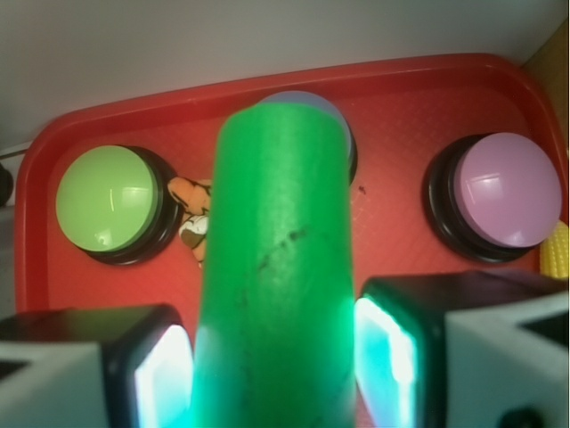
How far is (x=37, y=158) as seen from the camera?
220 millimetres

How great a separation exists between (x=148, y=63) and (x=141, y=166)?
0.07 metres

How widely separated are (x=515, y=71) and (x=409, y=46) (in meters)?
0.09

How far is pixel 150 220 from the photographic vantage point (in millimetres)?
183

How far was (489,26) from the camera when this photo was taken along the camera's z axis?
184 millimetres

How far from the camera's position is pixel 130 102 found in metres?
0.22

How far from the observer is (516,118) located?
210mm

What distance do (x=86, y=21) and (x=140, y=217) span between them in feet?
0.39

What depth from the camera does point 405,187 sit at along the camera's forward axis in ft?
0.68

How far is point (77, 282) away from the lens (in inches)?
8.36

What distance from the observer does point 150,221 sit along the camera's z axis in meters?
0.18

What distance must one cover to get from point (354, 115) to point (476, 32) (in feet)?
0.34

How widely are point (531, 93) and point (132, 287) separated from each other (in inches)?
13.11

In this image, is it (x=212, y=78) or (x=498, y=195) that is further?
(x=212, y=78)

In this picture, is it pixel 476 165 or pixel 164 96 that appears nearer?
pixel 476 165

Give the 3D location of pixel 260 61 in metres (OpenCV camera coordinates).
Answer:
(-0.007, -0.109, 0.201)

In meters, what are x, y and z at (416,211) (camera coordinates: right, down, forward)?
(0.102, -0.005, 0.204)

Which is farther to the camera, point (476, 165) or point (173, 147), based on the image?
point (173, 147)

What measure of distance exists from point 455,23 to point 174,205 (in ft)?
0.74

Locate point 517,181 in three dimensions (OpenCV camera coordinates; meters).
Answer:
(0.151, -0.023, 0.168)

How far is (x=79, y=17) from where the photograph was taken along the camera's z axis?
0.15m
